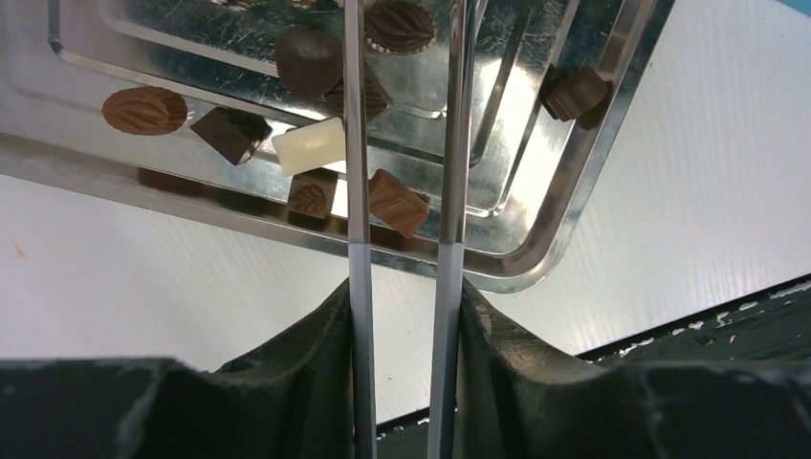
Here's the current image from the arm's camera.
**Scanning the photo from its left edge to its right, does the centre come after or before the chocolate at 142,110?**
after

**As the wrist camera sees it, which direction, left or right, brings the gripper toward contact with the chocolate at 142,110?**
left

**To centre the tray at 189,47 in a zoomed-in view, which direction should the image itself be dragged, left or right?**
right

